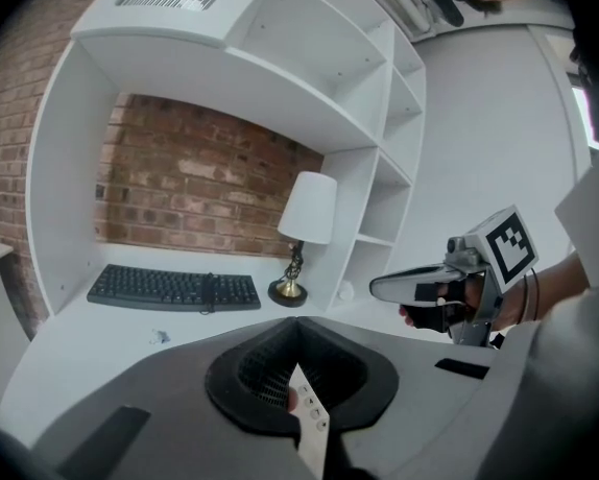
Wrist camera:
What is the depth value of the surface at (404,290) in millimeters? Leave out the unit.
149
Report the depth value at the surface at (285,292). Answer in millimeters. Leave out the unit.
469
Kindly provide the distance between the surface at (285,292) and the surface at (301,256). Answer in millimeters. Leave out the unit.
122
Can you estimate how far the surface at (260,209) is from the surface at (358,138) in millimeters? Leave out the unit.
394
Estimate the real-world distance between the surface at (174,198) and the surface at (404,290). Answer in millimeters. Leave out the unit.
590
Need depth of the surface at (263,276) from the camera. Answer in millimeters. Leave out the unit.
536
